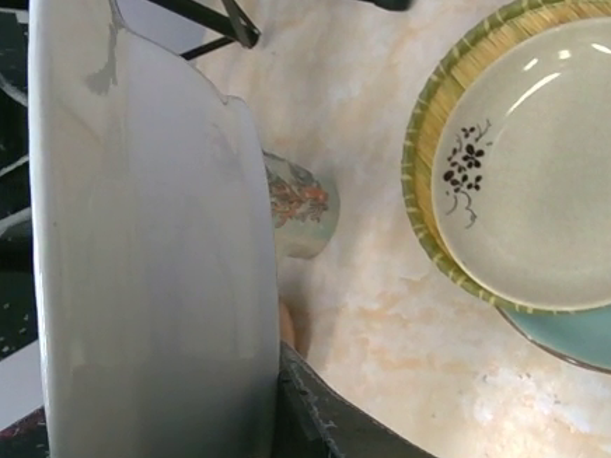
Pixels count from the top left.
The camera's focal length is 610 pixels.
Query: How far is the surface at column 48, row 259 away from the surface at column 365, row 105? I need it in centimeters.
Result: Approx. 47.5 cm.
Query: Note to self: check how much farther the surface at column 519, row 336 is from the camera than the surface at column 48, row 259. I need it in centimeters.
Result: Approx. 30.4 cm.
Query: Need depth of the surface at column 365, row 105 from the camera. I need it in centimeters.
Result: Approx. 53.1 cm.
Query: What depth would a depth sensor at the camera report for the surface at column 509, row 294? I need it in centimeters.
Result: Approx. 34.9 cm.
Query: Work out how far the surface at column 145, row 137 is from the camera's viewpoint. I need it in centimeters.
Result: Approx. 10.1 cm.
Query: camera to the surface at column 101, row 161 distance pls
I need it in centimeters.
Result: Approx. 8.9 cm.
